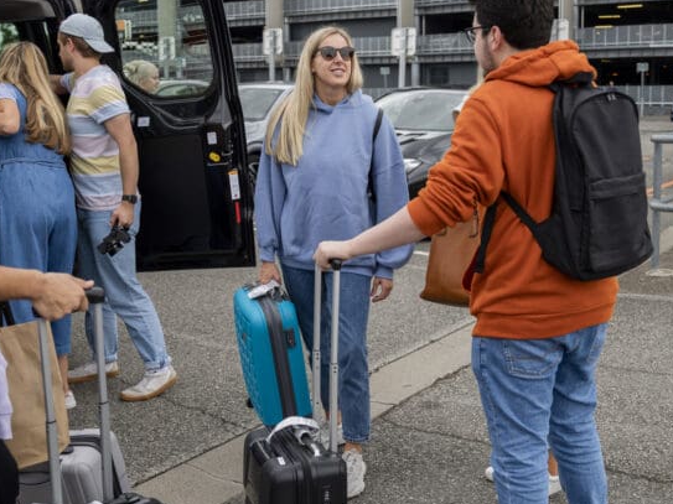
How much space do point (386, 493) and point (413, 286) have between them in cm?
380

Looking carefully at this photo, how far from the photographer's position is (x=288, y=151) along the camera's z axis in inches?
145

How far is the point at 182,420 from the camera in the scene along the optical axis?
461 cm

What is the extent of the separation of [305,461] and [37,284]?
0.92 metres

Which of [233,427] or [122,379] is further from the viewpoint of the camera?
[122,379]

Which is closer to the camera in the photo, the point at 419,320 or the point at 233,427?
the point at 233,427

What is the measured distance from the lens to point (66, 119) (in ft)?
15.3

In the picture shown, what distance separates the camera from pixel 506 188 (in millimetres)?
2597

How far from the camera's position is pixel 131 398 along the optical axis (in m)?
4.88

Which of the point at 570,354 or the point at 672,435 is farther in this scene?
the point at 672,435

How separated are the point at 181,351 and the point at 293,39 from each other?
165 feet

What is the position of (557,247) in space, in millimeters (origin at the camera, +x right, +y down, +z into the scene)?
(603, -14, 2558)

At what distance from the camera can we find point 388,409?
15.3 ft

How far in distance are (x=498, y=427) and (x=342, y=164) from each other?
52.0 inches

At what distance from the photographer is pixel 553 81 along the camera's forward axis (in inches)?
99.5

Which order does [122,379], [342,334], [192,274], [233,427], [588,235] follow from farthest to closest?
[192,274], [122,379], [233,427], [342,334], [588,235]

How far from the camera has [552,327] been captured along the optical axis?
2610 mm

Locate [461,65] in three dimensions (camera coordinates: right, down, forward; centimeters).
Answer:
(666, -995, 4957)

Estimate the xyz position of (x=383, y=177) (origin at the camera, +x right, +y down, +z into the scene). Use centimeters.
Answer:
(19, -30, 378)

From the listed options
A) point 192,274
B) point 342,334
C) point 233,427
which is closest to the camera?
point 342,334

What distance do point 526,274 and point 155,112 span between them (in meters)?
3.58

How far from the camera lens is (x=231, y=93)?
18.3 feet

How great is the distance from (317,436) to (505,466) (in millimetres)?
546
